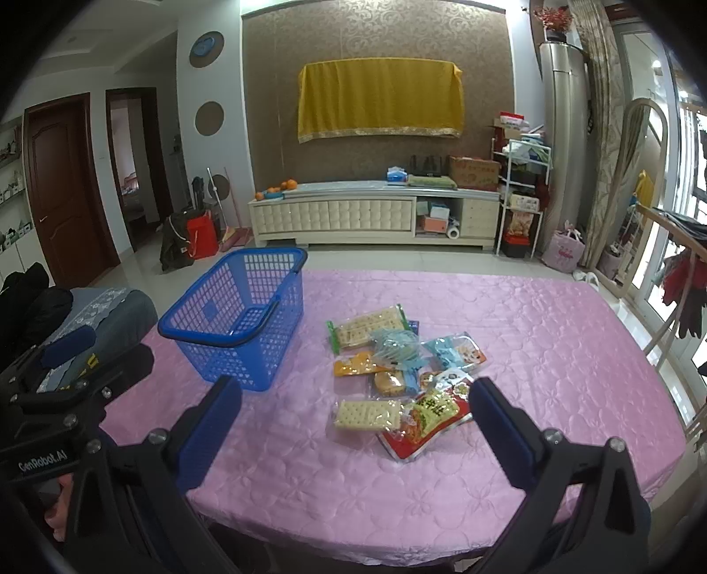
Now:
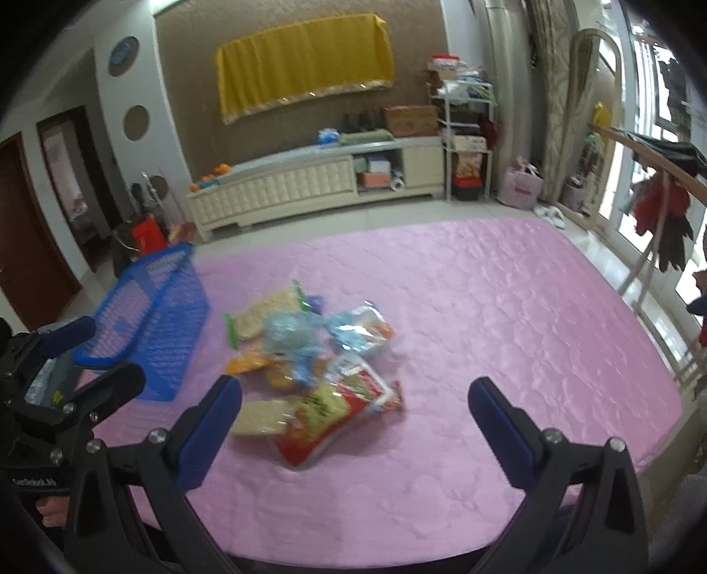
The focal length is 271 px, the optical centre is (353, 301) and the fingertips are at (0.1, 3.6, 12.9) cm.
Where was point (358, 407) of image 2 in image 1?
[465, 411]
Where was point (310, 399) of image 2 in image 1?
[425, 401]
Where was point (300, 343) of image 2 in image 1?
[412, 356]
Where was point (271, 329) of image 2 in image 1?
[386, 340]
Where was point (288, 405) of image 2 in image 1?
[402, 405]
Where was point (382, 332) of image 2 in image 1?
[476, 357]
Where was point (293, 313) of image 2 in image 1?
[400, 331]
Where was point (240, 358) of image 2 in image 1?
[346, 362]
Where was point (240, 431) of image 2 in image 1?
[351, 425]
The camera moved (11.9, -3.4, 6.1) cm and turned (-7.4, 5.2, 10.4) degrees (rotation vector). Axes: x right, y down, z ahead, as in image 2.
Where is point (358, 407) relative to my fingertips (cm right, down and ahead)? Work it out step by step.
Same point in image 1: (465, 411)
Lens distortion: too large to triangulate
Depth by eye ≈ 24.3 cm
Right of the camera ≈ 0.4 cm
Down from the camera ≈ 10.1 cm
From the fingertips = (right, down, depth) - fingertips = (0.4, 10.1, 24.3) - (0.1, 3.6, 12.9) = (0.3, 6.5, 11.4) cm
Between the fingers? no
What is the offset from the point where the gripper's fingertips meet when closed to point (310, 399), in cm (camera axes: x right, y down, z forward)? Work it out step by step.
Same point in image 1: (425, 401)
Lens distortion: too large to triangulate
Depth by eye ≈ 26.0 cm
Right of the camera ≈ -4.4 cm
Down from the camera ≈ 10.0 cm
From the fingertips = (right, down, depth) - fingertips = (-4.4, 10.0, 26.0) - (0.1, 3.6, 12.9) = (-4.5, 6.4, 13.1) cm
Between the fingers? no
